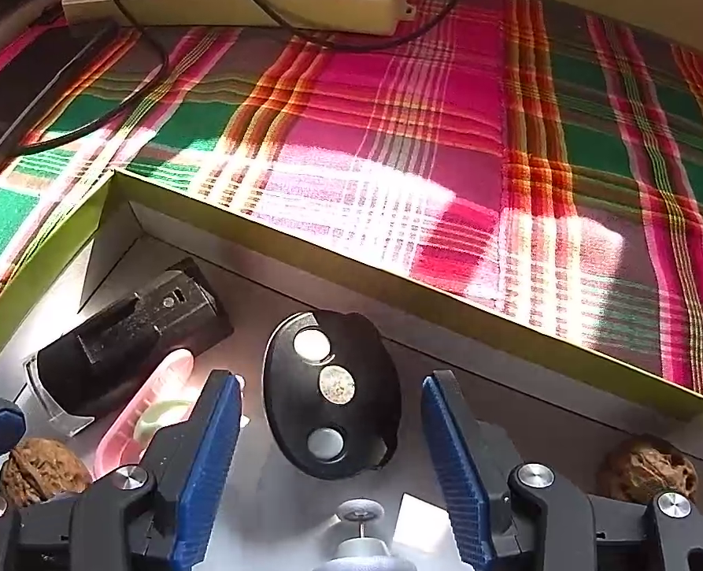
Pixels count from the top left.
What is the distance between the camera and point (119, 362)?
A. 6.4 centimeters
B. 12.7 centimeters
B
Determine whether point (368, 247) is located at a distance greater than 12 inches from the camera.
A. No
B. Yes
A
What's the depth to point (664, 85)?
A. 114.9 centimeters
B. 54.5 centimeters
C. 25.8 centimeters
C
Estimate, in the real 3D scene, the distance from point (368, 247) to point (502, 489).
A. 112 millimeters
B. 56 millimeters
A
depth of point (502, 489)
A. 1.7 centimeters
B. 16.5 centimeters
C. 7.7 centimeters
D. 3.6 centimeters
C
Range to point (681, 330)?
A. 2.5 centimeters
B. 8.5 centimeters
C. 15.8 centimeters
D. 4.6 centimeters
C
